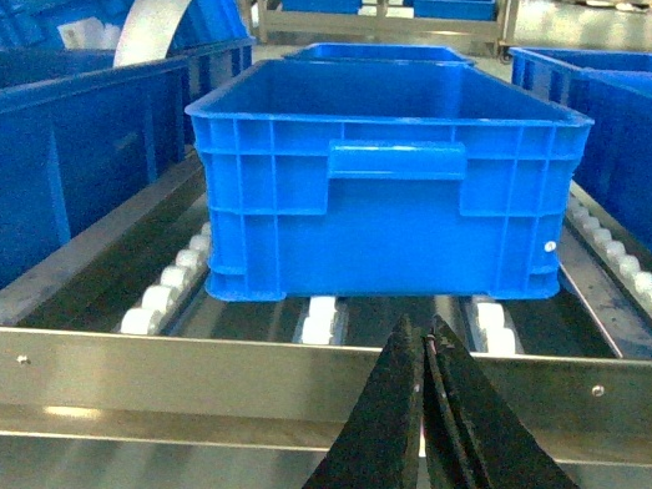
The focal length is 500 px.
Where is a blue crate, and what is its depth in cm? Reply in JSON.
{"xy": [421, 182], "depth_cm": 39.1}
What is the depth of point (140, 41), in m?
0.69
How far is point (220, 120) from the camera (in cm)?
36.0
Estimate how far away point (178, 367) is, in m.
0.35
